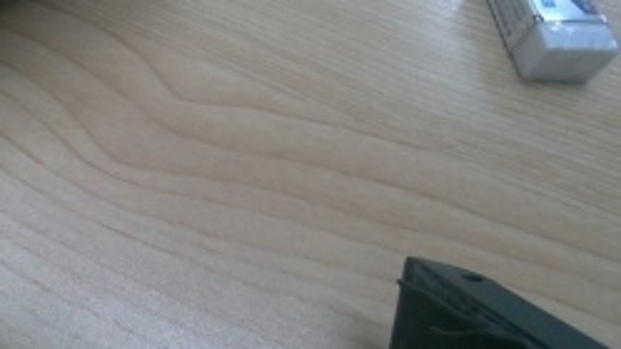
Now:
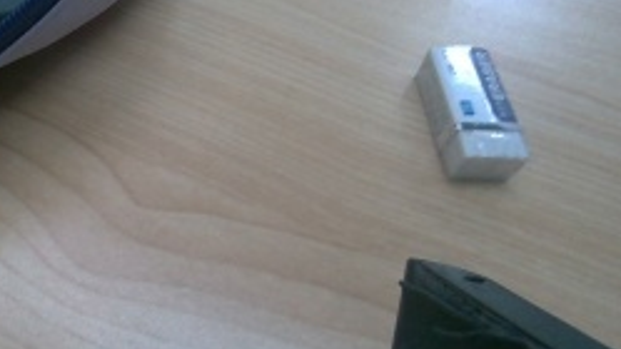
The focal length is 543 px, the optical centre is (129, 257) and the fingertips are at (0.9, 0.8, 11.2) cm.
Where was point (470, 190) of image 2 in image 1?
[546, 91]
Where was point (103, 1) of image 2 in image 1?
out of view
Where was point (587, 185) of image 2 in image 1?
out of view
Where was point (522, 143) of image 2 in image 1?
[610, 35]
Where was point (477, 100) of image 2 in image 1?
out of view
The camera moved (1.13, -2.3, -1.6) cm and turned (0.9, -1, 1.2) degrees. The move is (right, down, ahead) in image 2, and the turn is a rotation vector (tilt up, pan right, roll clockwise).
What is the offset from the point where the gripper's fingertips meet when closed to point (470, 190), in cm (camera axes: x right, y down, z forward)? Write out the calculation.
Match in image 1: (546, 91)
Lens distortion: small
With the camera's turn undone = (546, 91) rotated by (-0.9, 1, -1.2) degrees = (556, 89)
Disparity in y = 89 − 190 = -101 px
Pixels from centre = 89 − 257 = -168 px
Depth = (focal length × move down − pixels from centre × move ahead) ÷ disparity = (543 × (-2.3) − (-168) × (-1.6)) ÷ (-101) = (-1248.9 − 268.8) ÷ (-101) = -1517.7 ÷ (-101) = 15.0 cm
Right of the camera = (x − centre x) × depth ÷ focal length = (470 − 129) × 15.0 ÷ 543 = 9.4 cm
Down from the camera = (y − centre y) × depth ÷ focal length = (190 − 257) × 15.0 ÷ 543 = -1.9 cm
From the fingertips = (right, down, depth) − fingertips = (9.4, -1.9, 15.0) − (0.9, 0.8, 11.2) = (8.5, -2.7, 3.8) cm
Between the fingers? no
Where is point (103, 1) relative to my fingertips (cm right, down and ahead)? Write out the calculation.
Match in image 1: out of view, so can't triangulate
Estimated depth ≈ 16.4 cm
Right of the camera = (x − centre x) × depth ÷ focal length = (103 − 129) × 16.4 ÷ 543 = -0.8 cm
Down from the camera = (y − centre y) × depth ÷ focal length = (1 − 257) × 16.4 ÷ 543 = -7.7 cm
From the fingertips = (right, down, depth) − fingertips = (-0.8, -7.7, 16.4) − (0.9, 0.8, 11.2) = (-1.7, -8.5, 5.2) cm
Between the fingers? no
